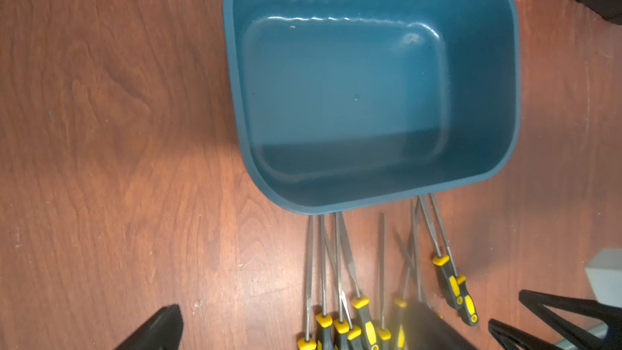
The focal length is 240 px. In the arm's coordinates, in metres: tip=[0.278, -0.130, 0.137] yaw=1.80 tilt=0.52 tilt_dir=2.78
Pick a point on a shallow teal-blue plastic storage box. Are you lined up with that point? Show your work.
Shallow teal-blue plastic storage box: at (372, 46)
Where the gripper would land: (252, 227)
Offset right in the picture ≈ 0.118 m
Offset up in the picture ≈ 0.160 m
Picture right, in the arm's axes = (cos(yaw), sin(yaw)) = (cos(1.80), sin(1.80)) = (-0.227, 0.974)
Picture up, in the arm's axes = (-sin(yaw), cos(yaw)) = (-0.974, -0.227)
Move = offset right · picture right + offset up · picture up = 0.118 · (-0.227, 0.974) + 0.160 · (-0.974, -0.227) = (-0.183, 0.079) m
Target = tip + move = (0.278, -0.130) + (-0.183, 0.079) = (0.095, -0.051) m
Length of the move = √((-0.183)² + 0.079²) = 0.199 m
Lined up (within 0.02 m)? 0.199 ≥ 0.02, so no
